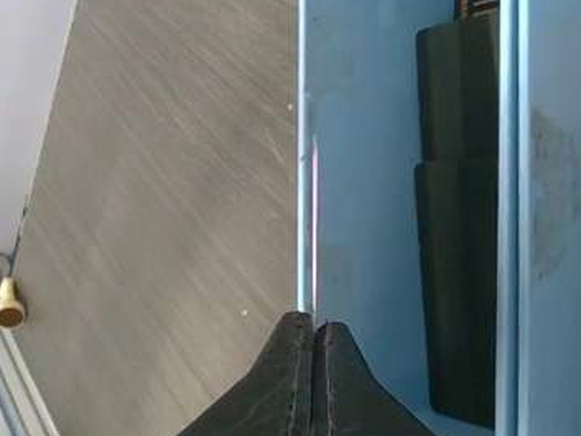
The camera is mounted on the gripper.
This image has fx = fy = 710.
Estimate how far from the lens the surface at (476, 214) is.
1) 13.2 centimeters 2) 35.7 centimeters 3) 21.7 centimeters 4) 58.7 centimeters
3) 21.7 centimeters
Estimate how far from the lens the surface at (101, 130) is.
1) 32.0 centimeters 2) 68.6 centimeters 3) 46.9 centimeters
3) 46.9 centimeters
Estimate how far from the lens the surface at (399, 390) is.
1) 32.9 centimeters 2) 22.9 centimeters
2) 22.9 centimeters
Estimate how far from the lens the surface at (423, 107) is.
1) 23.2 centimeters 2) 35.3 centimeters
1) 23.2 centimeters
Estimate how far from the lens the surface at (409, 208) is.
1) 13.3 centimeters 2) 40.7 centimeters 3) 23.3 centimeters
3) 23.3 centimeters
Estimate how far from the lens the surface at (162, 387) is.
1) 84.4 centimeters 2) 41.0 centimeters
2) 41.0 centimeters
